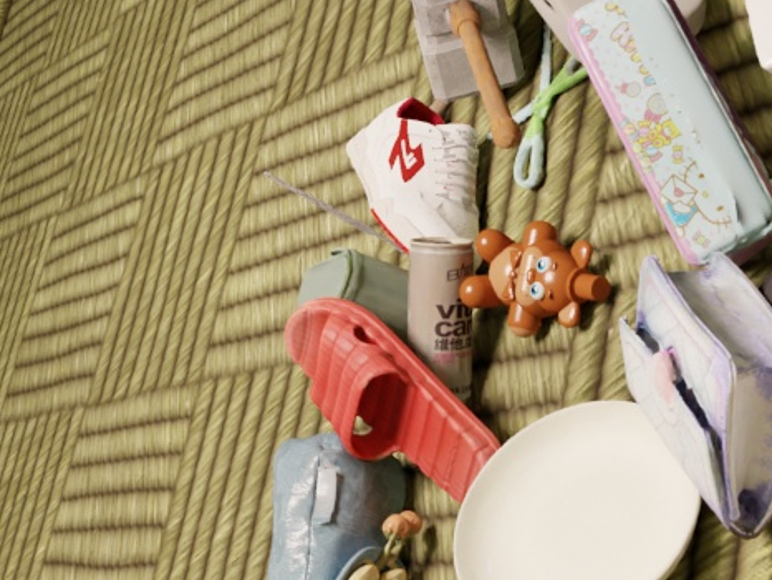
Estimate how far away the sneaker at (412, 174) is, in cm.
136.1
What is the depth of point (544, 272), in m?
1.16
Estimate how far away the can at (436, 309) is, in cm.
125.1
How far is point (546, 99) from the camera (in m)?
1.31
